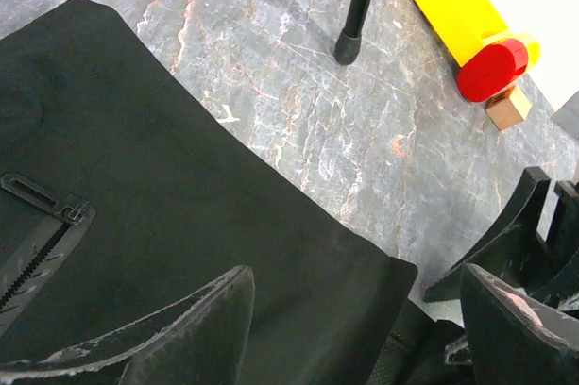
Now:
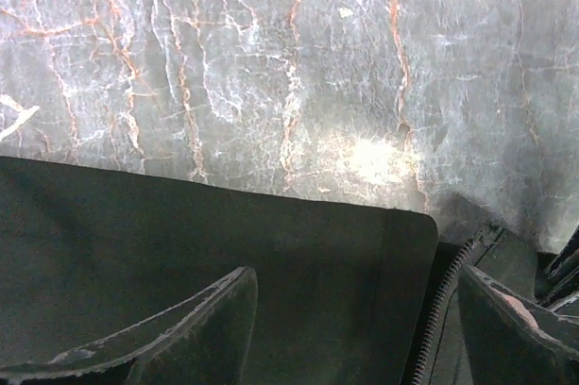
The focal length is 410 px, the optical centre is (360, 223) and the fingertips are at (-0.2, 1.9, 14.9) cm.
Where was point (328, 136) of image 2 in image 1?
[365, 211]
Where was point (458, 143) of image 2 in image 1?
[419, 247]
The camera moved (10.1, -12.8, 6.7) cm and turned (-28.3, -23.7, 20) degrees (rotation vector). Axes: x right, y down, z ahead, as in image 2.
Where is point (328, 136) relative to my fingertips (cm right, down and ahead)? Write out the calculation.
Match in image 1: (365, 211)
Lens distortion: small
Corrected for the turn = (365, 211) rotated by (28.3, 23.7, -20) degrees = (513, -63)
Parallax in y = -63 - 136 = -199 px
Pixels from centre = -63 - 223 = -286 px
Depth = (focal length * move down - pixels from centre * move ahead) / parallax = (410 * (-12.8) - (-286) * 6.7) / (-199) = (-5248 - (-1916.2)) / (-199) = -3331.8 / (-199) = 16.7 cm
Right of the camera = (x - centre x) * depth / focal length = (328 - 360) * 16.7 / 410 = -1.3 cm
Down from the camera = (y - centre y) * depth / focal length = (136 - 223) * 16.7 / 410 = -3.5 cm
Offset = (right, down, depth) - fingertips = (-1.3, -3.5, 16.7) - (-0.2, 1.9, 14.9) = (-1.1, -5.4, 1.8) cm
Is that point where the fingertips would close? no
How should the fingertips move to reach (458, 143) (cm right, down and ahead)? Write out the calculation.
Match in image 1: (419, 247)
Lens distortion: small
Corrected for the turn = (419, 247) rotated by (28.3, 23.7, -20) degrees = (600, -49)
Parallax in y = -49 - 143 = -192 px
Pixels from centre = -49 - 223 = -272 px
Depth = (focal length * move down - pixels from centre * move ahead) / parallax = (410 * (-12.8) - (-272) * 6.7) / (-192) = (-5248 - (-1822.4)) / (-192) = -3425.6 / (-192) = 17.8 cm
Right of the camera = (x - centre x) * depth / focal length = (458 - 360) * 17.8 / 410 = 4.3 cm
Down from the camera = (y - centre y) * depth / focal length = (143 - 223) * 17.8 / 410 = -3.5 cm
Offset = (right, down, depth) - fingertips = (4.3, -3.5, 17.8) - (-0.2, 1.9, 14.9) = (4.5, -5.4, 2.9) cm
Is that point where the fingertips would close? no
